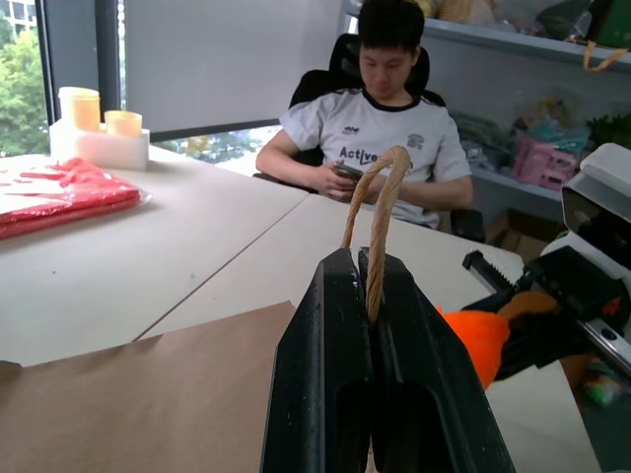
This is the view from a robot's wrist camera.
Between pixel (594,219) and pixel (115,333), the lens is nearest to pixel (594,219).
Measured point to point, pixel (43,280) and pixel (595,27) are 1526mm apart.
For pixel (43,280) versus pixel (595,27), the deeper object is pixel (595,27).
